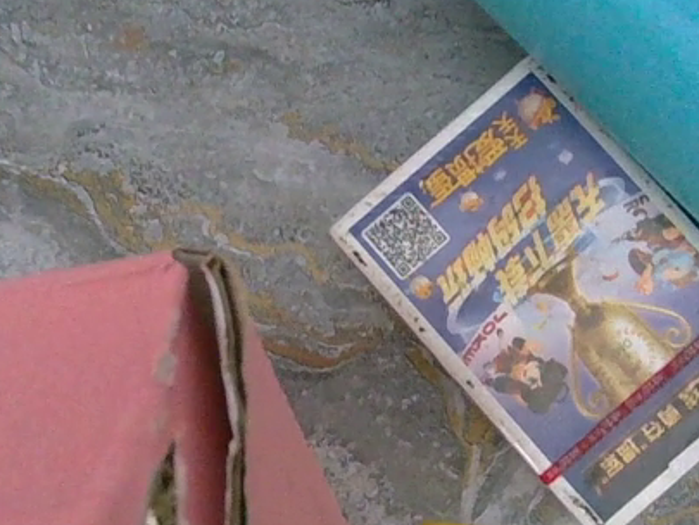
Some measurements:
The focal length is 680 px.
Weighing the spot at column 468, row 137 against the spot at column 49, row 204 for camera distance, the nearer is the spot at column 468, row 137.
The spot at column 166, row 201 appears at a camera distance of 16.9 centimetres.
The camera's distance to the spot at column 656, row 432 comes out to 13.7 centimetres.
